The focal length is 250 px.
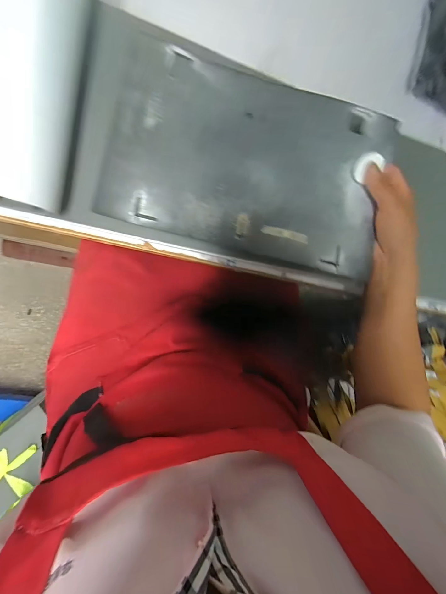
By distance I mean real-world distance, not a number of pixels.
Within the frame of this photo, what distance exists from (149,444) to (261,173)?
1.044ft

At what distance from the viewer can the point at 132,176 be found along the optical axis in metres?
0.30

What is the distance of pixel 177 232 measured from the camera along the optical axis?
0.31 meters

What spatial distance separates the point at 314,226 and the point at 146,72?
0.900 feet

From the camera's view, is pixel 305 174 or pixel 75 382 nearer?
pixel 305 174

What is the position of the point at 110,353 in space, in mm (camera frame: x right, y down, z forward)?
(-166, 83, 373)

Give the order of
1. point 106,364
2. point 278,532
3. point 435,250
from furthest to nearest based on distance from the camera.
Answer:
point 435,250 > point 106,364 > point 278,532

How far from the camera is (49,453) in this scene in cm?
34.4

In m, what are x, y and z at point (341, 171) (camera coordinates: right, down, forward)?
(0.152, -0.161, 0.323)

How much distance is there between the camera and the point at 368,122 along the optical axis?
13.04 inches

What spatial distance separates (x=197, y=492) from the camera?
0.21m

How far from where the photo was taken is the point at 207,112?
0.31m

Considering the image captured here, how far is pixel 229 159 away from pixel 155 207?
111 mm

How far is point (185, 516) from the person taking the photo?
0.19 m

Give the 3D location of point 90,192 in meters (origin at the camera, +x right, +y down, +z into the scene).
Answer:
(-0.154, -0.121, 0.292)

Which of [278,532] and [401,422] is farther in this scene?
[401,422]

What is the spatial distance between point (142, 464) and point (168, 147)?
1.087ft

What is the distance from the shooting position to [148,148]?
0.30 meters

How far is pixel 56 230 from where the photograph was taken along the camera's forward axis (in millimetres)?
341

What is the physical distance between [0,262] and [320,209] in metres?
1.12

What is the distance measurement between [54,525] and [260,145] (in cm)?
40.5

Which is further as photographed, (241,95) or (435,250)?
(435,250)

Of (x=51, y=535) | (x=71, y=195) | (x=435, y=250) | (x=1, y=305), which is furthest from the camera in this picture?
(x=1, y=305)
